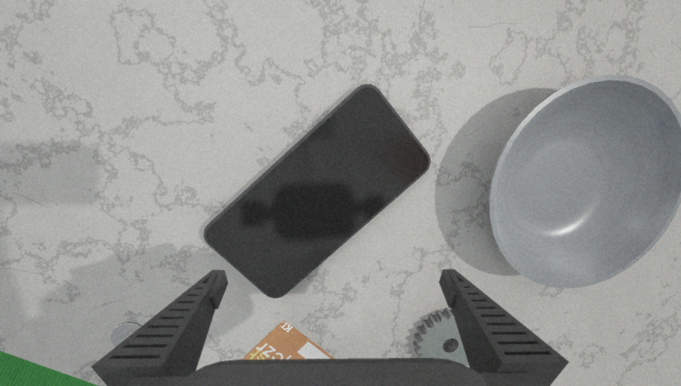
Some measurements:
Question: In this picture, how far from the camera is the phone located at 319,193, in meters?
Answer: 0.179

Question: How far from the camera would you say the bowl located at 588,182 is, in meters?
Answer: 0.203

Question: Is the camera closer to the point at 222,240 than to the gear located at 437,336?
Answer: yep

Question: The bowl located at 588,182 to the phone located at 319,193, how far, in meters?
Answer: 0.191

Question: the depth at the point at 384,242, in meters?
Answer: 0.201

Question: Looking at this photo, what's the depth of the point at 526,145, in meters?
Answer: 0.191

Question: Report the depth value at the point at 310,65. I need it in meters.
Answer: 0.170

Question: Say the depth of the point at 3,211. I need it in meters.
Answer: 0.169

